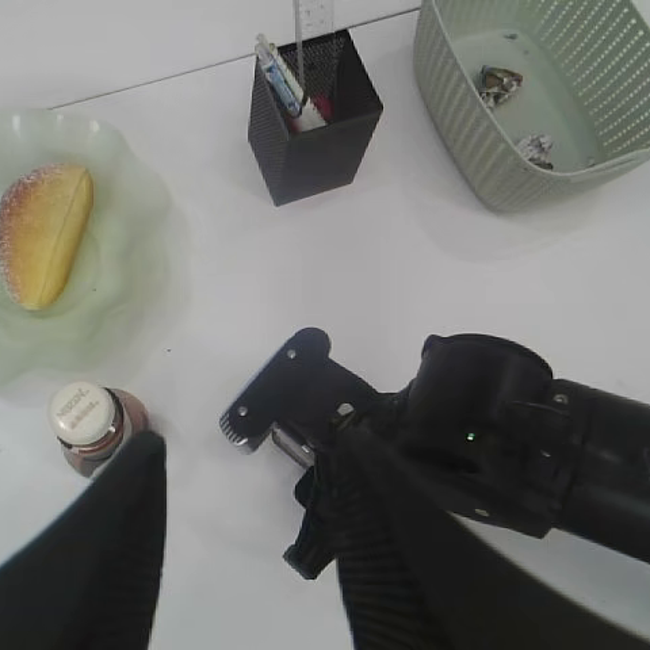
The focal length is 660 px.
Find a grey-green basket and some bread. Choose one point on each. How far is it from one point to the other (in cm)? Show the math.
Grey-green basket: pixel (591, 60), depth: about 57.6 cm
Bread: pixel (42, 213), depth: about 48.5 cm
Gap across the image: about 46.7 cm
Depth gap = 57.6 - 48.5 = 9.1 cm
Total distance = sqrt(gap across the image^2 + depth gap^2) = sqrt(46.7^2 + 9.1^2) = 47.6 cm
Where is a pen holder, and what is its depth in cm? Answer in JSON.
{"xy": [308, 163], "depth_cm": 50.3}
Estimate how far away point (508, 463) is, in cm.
26.5
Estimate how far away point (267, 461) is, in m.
0.495
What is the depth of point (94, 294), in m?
0.528
